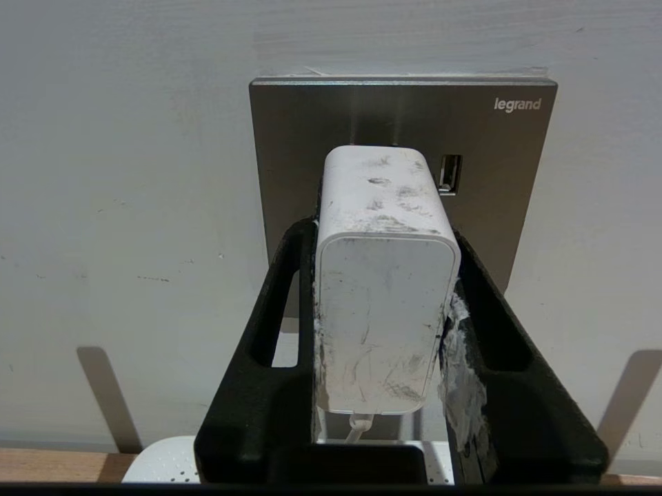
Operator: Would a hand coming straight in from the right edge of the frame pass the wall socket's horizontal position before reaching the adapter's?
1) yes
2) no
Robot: 1)
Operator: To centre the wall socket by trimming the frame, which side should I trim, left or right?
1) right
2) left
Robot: 2)
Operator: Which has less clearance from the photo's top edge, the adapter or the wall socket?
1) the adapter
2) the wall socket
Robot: 2)
